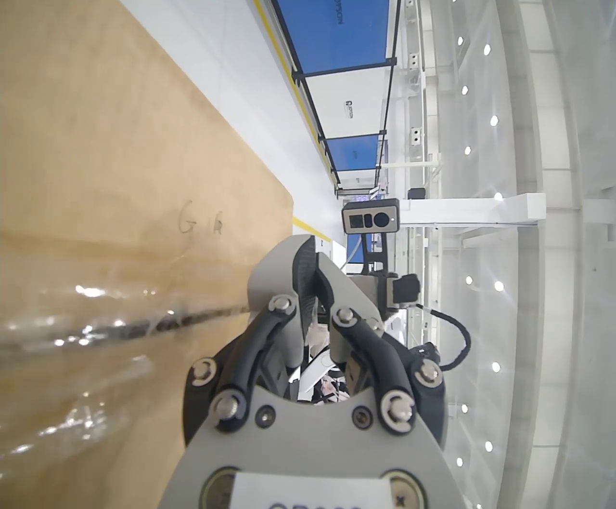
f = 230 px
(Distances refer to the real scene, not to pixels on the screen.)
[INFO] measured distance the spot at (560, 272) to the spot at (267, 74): 4.68 m
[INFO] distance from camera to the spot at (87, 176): 0.07 m
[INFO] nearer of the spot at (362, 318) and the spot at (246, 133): the spot at (362, 318)
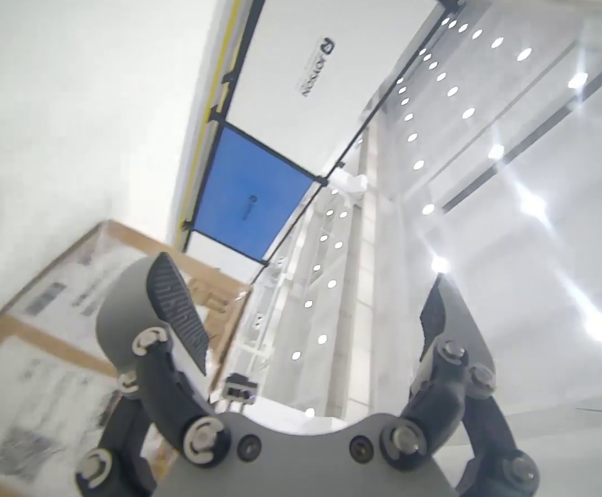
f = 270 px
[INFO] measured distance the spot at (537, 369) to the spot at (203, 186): 4.57 m
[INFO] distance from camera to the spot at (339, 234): 6.68 m
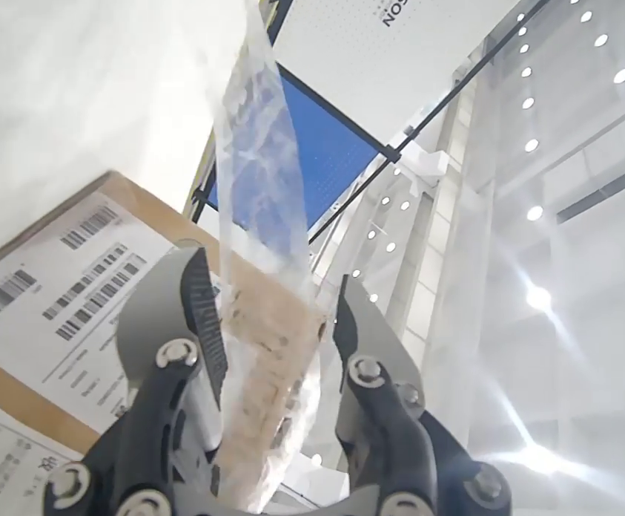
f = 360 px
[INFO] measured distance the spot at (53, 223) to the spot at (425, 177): 6.51 m
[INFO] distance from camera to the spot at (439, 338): 5.32 m
